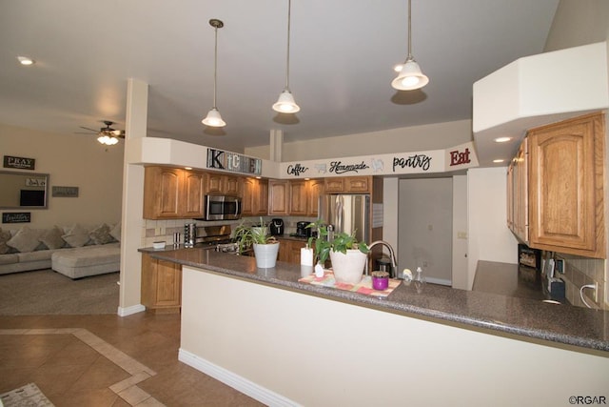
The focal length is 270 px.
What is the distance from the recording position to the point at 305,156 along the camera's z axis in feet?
22.5

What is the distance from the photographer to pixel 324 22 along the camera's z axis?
8.01 feet

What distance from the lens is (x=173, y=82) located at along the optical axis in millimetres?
3721

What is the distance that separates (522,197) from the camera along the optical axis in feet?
6.86

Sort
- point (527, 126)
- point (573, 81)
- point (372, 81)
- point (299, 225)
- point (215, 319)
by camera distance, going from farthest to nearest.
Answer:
point (299, 225) → point (372, 81) → point (215, 319) → point (527, 126) → point (573, 81)

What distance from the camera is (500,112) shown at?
5.51 feet

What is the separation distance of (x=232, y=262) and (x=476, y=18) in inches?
116

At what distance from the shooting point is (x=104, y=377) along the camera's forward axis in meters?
2.53

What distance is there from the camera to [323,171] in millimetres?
5426

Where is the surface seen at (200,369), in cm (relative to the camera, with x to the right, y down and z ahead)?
(-100, 159, 261)

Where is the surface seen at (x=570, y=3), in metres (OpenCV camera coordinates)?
(1.86, -1.39, 1.90)

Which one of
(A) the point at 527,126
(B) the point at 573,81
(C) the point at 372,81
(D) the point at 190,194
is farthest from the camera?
(D) the point at 190,194

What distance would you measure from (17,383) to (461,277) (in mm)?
6114

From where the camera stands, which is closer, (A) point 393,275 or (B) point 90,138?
(A) point 393,275

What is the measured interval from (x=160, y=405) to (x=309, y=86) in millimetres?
3772

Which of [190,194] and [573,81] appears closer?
[573,81]

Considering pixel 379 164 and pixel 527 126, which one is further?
pixel 379 164

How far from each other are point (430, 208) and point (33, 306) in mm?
7316

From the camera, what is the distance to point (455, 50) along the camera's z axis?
2.81 meters

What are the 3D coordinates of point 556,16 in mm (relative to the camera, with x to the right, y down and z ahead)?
(2073, -1536, 2246)

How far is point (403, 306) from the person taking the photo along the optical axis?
1.43m

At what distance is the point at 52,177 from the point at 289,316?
7.72 m

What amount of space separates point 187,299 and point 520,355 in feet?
8.72
